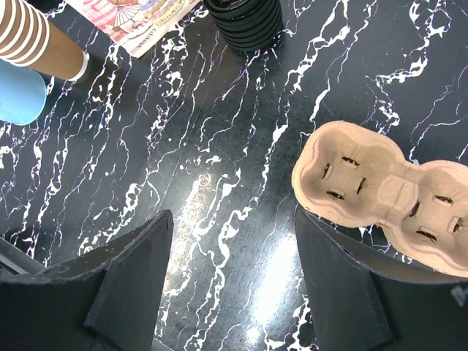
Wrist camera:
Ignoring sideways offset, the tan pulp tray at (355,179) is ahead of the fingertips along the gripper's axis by 138 millimeters.
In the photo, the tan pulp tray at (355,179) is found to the right of the gripper.
